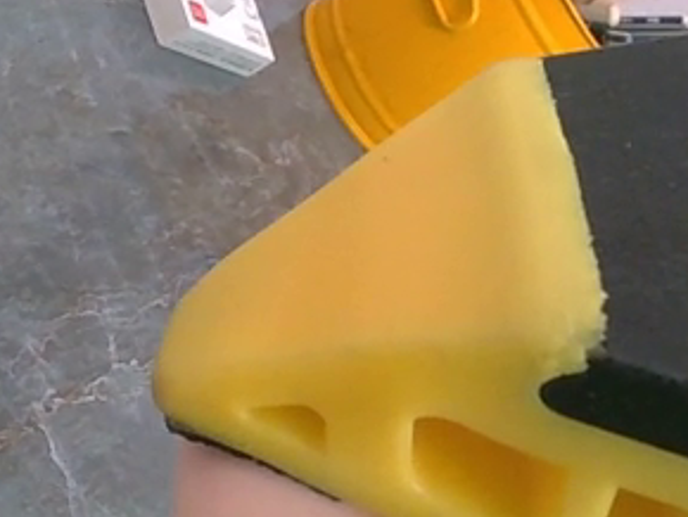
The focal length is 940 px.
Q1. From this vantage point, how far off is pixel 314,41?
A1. 0.442 m

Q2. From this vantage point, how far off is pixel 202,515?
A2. 0.073 m

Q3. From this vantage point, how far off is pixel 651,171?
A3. 0.068 m

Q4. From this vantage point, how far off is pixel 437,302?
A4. 0.061 m

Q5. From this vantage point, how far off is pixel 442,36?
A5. 0.412 m

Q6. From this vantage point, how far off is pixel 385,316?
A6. 0.063 m

